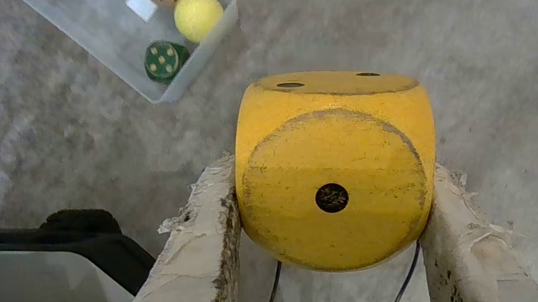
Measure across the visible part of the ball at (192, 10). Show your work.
Actual span ~ 5.8 cm
Opposite edges: (178, 0), (213, 27)
Apparent span = sqrt((213 - 178)**2 + (27 - 0)**2) = 44 px
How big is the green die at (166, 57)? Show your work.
Actual span ~ 5.4 cm
Opposite edges: (160, 82), (170, 42)
Apparent span = sqrt((170 - 160)**2 + (82 - 42)**2) = 41 px
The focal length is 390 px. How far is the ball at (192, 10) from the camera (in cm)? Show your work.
Distance = focal length * actual span / apparent span = 390 * 5.8 / 44 = 51.4 cm
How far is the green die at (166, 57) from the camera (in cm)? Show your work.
Distance = focal length * actual span / apparent span = 390 * 5.4 / 41 = 51.4 cm
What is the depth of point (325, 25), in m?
0.56
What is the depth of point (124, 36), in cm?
57.4
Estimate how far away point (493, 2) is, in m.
0.54
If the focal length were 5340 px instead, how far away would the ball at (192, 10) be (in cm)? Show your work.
Distance = focal length * actual span / apparent span = 5340 * 5.8 / 44 = 703.9 cm
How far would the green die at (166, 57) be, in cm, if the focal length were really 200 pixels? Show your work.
Distance = focal length * actual span / apparent span = 200 * 5.4 / 41 = 26.3 cm
